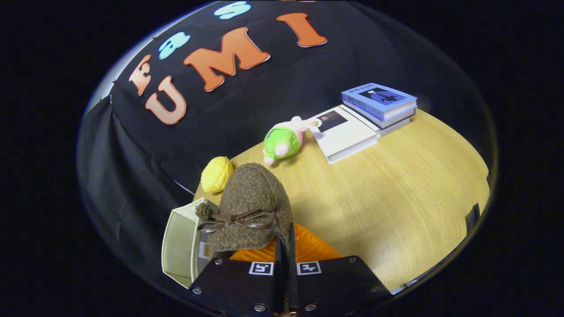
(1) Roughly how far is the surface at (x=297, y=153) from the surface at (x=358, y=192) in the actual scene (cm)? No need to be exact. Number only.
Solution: 25
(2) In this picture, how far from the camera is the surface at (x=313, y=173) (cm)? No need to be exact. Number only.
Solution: 40
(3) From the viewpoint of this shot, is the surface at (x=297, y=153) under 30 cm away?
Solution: No
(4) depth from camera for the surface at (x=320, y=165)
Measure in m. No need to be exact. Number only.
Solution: 0.40
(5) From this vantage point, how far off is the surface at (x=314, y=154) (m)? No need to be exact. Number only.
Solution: 0.44
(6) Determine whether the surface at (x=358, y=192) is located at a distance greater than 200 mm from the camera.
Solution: Yes
